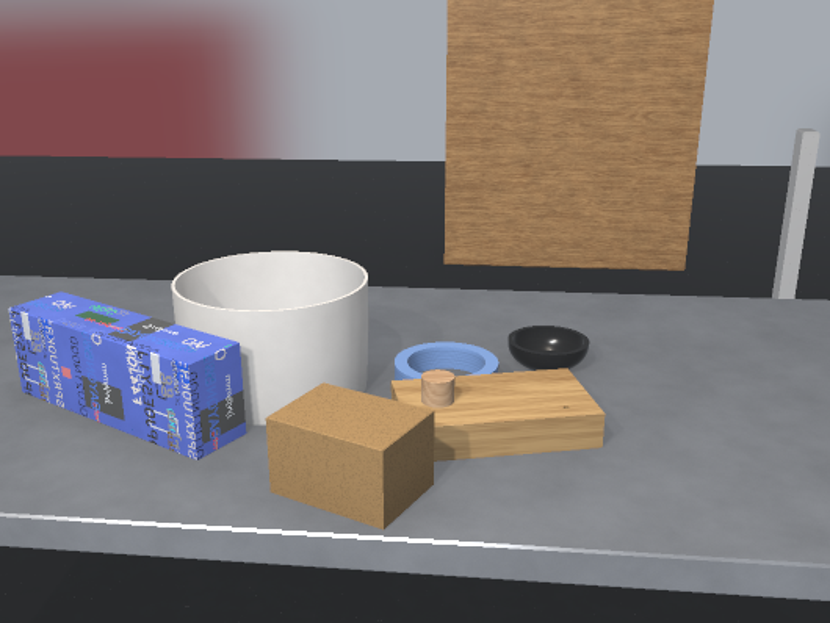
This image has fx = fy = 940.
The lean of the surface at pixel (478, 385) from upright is 90°.
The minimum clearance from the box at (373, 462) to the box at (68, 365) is 8.0 cm.
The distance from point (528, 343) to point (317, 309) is 27.3 cm.
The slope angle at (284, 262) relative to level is 90°.
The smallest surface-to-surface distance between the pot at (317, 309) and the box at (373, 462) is 6.2 cm.
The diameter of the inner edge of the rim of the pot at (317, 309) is 17.7 cm.
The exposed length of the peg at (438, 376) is 2.3 cm.
